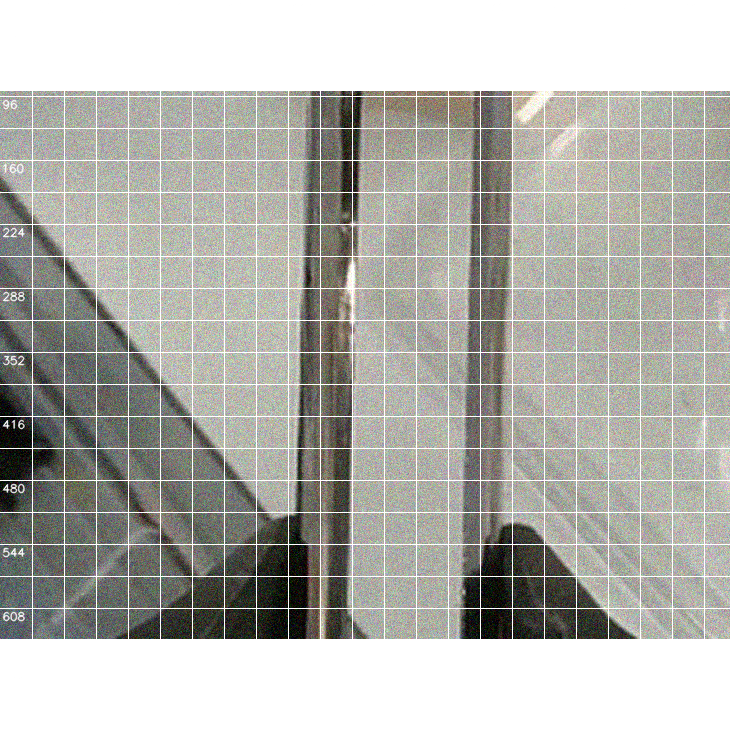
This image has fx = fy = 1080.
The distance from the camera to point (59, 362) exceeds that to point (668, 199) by eleven centimetres.
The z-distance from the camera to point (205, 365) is forty-nine centimetres.
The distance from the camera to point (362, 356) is forty-six centimetres.
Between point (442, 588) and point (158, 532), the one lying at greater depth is point (158, 532).
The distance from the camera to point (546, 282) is forty-three centimetres.
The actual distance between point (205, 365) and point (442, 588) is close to fifteen centimetres.
